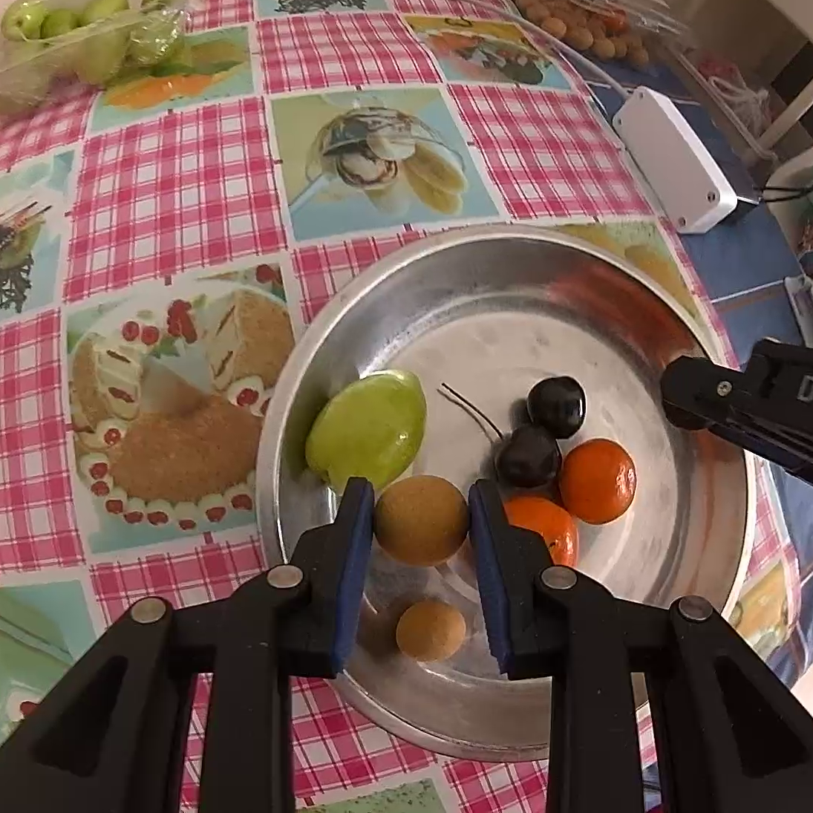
Q1. Trimming the picture from its right side, which would disappear sooner: the tangerine near <533, 513> or the green fruit near <368, 432>?
1: the tangerine
2: the green fruit
A1. 1

Q2. If this picture were rotated 180 degrees, would the green fruit near <368, 432> end up to the right or left of the tangerine near <533, 513>?
1: left
2: right
A2. 2

